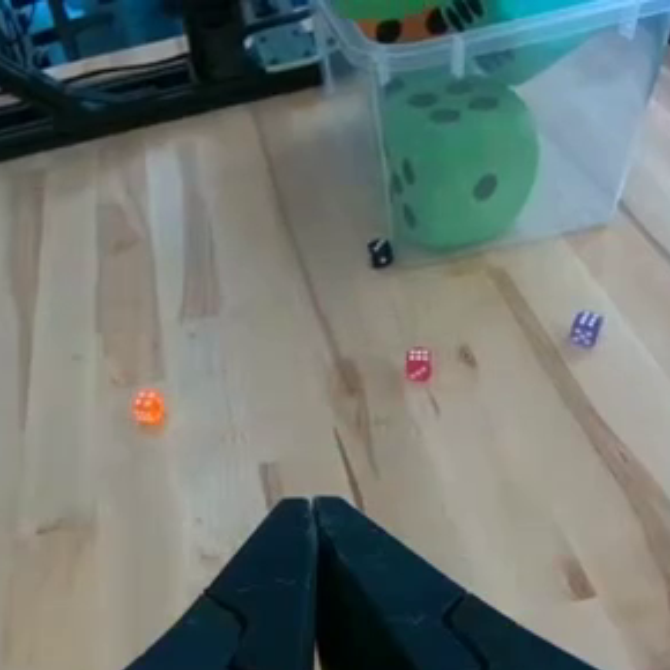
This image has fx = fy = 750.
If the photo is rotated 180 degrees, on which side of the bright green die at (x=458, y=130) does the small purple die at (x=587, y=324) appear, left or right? left
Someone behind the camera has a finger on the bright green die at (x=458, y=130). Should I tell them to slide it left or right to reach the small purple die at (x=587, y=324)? right
